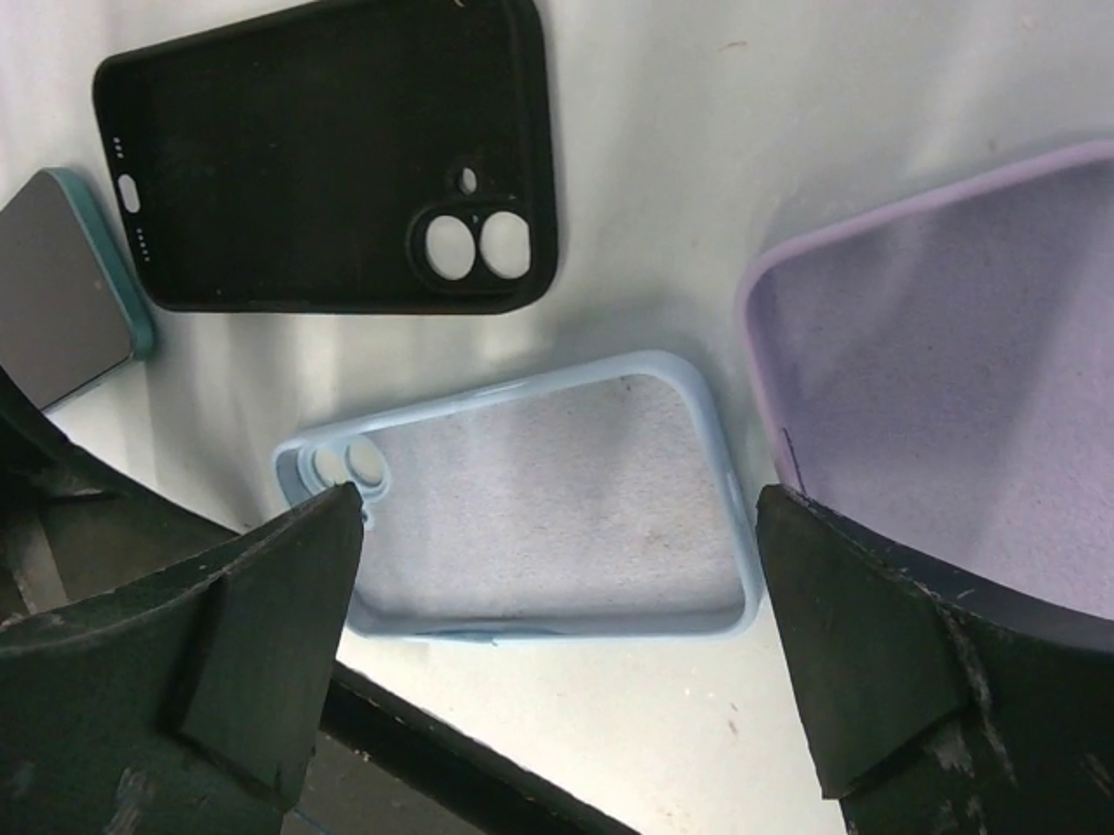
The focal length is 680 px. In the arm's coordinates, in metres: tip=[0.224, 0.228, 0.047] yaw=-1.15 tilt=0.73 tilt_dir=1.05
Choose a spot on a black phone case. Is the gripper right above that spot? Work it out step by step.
Black phone case: at (288, 148)
Going straight down, the gripper lands at: (620, 450)
Error right in the picture ≈ -0.098 m
Error up in the picture ≈ 0.077 m
Picture right, in the arm's axes = (cos(yaw), sin(yaw)) = (cos(-1.15), sin(-1.15)) = (0.408, -0.913)
Picture up, in the arm's axes = (-sin(yaw), cos(yaw)) = (0.913, 0.408)
Move = error right × picture right + error up × picture up = -0.098 × (0.408, -0.913) + 0.077 × (0.913, 0.408) = (0.030, 0.121) m
Target = tip + move = (0.224, 0.228) + (0.030, 0.121) = (0.254, 0.349) m
Distance to move = √(0.030² + 0.121²) = 0.125 m
Lined up (within 0.02 m)? 0.125 ≥ 0.02, so no
